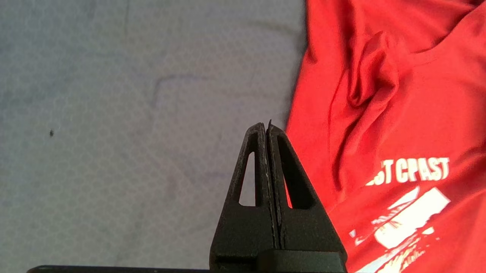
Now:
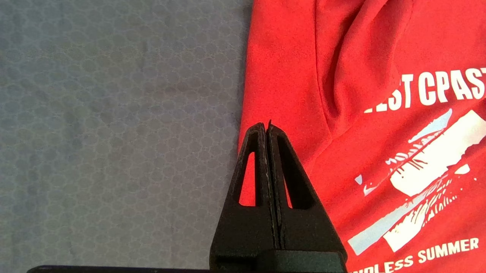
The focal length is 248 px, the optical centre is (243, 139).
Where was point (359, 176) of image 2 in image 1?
[352, 231]
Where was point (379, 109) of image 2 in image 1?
[368, 184]
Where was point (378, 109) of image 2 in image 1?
[367, 184]
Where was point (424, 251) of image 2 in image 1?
out of view
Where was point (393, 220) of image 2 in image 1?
[376, 266]
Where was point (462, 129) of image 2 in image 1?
[426, 201]
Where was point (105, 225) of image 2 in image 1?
[176, 254]
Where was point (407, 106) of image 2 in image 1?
[387, 182]
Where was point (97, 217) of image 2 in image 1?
[172, 248]
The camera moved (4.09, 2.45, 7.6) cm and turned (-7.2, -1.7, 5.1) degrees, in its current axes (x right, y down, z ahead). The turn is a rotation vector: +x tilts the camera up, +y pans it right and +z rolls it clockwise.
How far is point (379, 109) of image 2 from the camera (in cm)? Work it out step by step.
Match in image 1: (368, 184)
Lens distortion: small
Without the rotation = (368, 184) rotated by (7.2, 1.7, -5.1) degrees = (378, 141)
Shift in y = 141 - 109 = 32 px
Pixels from centre = 141 - 139 = 2 px
Depth = (focal length * move down - pixels from centre * move ahead) / shift = (248 * 2.45 - 2 * 7.6) / 32 = (607.6 - 15.2) / 32 = 592.4 / 32 = 18.5 cm
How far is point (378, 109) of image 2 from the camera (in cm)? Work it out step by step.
Match in image 1: (367, 184)
Lens distortion: small
Without the rotation = (367, 184) rotated by (7.2, 1.7, -5.1) degrees = (377, 141)
Shift in y = 141 - 109 = 32 px
Pixels from centre = 141 - 139 = 2 px
Depth = (focal length * move down - pixels from centre * move ahead) / shift = (248 * 2.45 - 2 * 7.6) / 32 = (607.6 - 15.2) / 32 = 592.4 / 32 = 18.5 cm
